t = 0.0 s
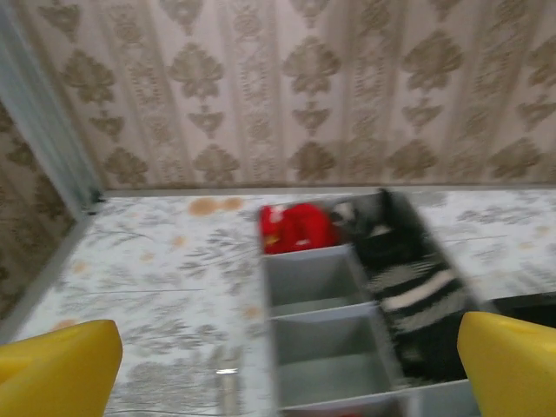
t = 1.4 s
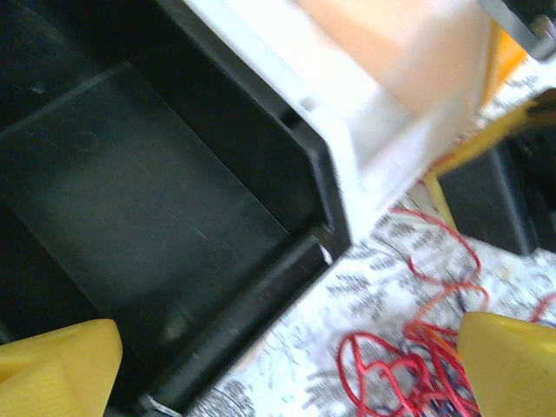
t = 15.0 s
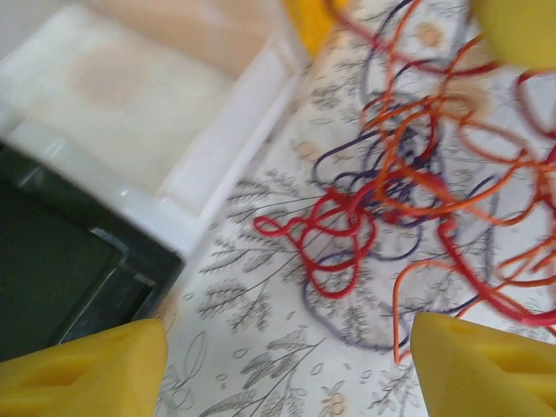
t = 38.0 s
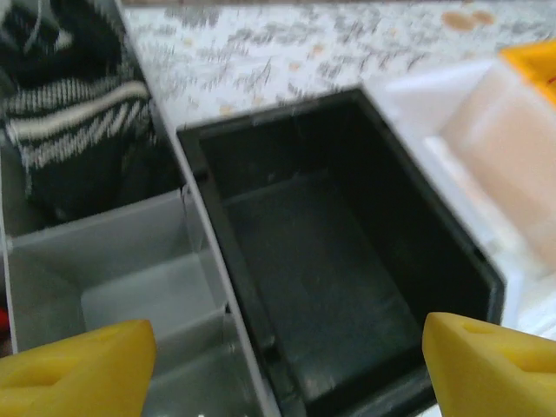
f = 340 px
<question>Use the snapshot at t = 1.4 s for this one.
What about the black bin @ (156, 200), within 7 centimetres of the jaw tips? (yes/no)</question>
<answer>no</answer>
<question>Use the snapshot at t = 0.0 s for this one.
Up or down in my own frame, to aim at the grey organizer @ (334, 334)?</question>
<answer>down</answer>
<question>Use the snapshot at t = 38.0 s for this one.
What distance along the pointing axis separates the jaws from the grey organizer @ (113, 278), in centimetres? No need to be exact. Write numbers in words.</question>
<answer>ten centimetres</answer>
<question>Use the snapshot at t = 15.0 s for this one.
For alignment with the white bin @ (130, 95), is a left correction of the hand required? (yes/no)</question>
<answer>yes</answer>
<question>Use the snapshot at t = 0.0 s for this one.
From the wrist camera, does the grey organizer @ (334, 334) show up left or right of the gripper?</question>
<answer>right</answer>
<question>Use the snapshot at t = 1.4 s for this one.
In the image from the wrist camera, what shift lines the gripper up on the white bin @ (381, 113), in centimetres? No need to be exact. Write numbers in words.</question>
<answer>right seven centimetres, up three centimetres</answer>
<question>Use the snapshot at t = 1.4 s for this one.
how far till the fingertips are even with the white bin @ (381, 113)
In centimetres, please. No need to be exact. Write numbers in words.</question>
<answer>sixteen centimetres</answer>
